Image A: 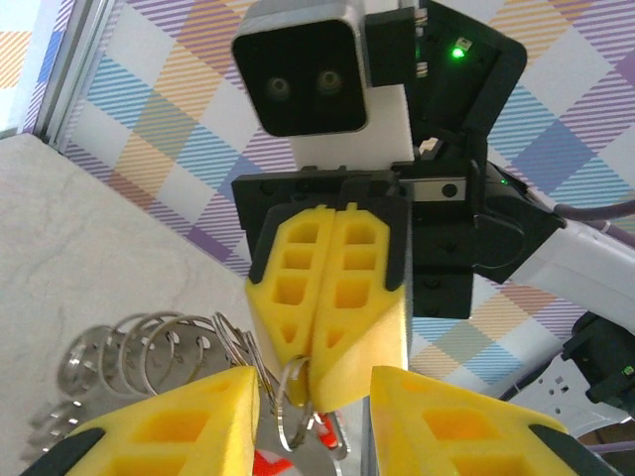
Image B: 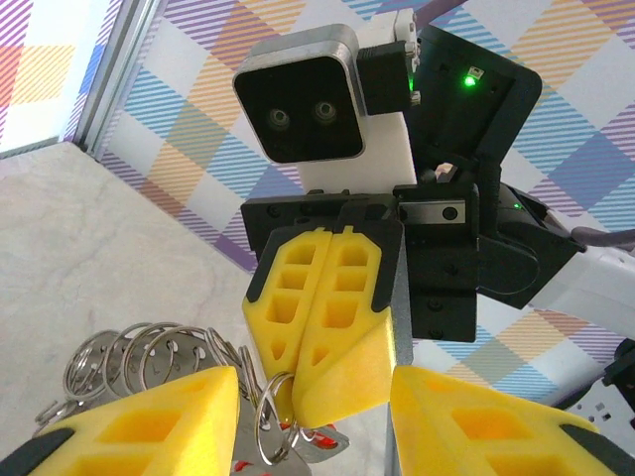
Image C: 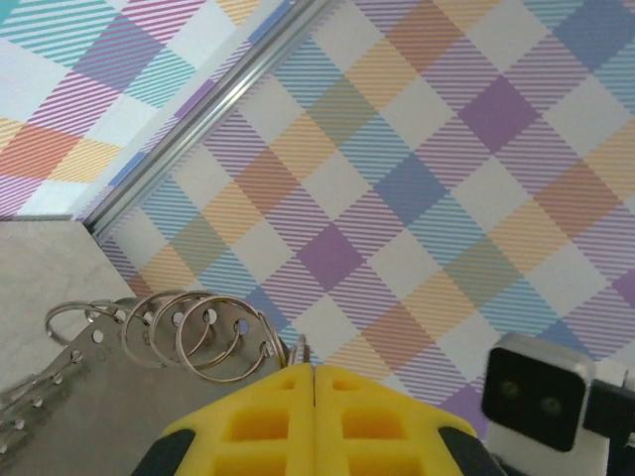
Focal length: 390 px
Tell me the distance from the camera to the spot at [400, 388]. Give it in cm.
66 cm.
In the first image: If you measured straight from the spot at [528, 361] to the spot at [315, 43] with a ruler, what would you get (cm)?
87 cm.
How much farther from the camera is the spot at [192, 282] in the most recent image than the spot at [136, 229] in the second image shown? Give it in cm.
13 cm.
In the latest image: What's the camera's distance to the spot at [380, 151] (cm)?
65 cm.
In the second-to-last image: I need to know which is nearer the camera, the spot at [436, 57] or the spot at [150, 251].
The spot at [436, 57].
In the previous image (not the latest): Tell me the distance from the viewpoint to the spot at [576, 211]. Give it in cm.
60 cm.
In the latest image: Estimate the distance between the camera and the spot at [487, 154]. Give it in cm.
61 cm.
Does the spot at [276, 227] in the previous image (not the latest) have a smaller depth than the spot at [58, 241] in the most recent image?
Yes.
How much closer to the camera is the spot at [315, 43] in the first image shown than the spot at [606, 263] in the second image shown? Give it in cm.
12 cm.
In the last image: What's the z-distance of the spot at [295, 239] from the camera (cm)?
69 cm.
